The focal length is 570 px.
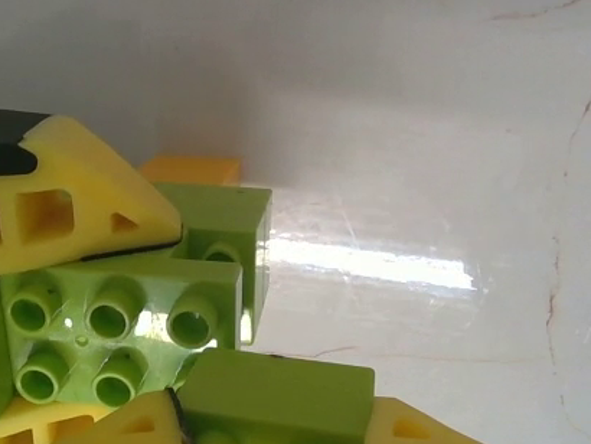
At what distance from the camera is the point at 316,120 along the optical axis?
200mm

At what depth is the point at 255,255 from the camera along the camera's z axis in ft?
0.421

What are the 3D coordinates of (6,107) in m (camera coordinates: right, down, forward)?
(-0.108, -0.043, 0.205)

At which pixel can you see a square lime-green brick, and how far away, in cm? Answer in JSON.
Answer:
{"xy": [277, 437], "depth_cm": 8.2}

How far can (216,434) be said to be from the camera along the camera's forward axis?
82 mm

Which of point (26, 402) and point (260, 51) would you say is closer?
point (26, 402)

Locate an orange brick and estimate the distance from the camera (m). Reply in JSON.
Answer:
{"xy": [190, 169], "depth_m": 0.189}

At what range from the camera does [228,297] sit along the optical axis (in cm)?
10.6

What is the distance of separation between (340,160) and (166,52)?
72 millimetres

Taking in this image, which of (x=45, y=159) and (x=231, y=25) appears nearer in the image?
(x=45, y=159)

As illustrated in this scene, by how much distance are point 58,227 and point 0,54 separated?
0.401 ft

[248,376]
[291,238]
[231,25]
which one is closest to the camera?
[248,376]

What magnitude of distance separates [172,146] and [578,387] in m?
0.189

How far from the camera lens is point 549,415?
24.0 centimetres

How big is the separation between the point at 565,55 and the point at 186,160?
0.432 ft

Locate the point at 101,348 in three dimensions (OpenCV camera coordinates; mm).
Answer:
(-39, 25, 111)

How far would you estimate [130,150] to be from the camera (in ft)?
0.683

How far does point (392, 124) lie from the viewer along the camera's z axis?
19.9 cm

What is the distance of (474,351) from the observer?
0.757ft
